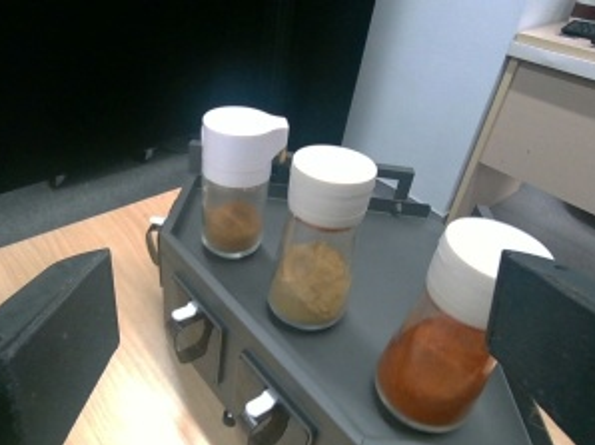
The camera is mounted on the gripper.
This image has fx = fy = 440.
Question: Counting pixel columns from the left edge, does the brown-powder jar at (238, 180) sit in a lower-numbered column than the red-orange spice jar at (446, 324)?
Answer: yes

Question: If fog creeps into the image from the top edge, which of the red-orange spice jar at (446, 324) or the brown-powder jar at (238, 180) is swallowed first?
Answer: the brown-powder jar

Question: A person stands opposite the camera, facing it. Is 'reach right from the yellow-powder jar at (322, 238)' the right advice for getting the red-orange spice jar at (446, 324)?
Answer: no

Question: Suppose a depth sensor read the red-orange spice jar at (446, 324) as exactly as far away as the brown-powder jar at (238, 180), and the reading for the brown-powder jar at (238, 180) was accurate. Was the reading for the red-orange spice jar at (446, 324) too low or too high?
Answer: too high

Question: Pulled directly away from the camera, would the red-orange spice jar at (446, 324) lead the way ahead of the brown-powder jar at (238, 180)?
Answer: no

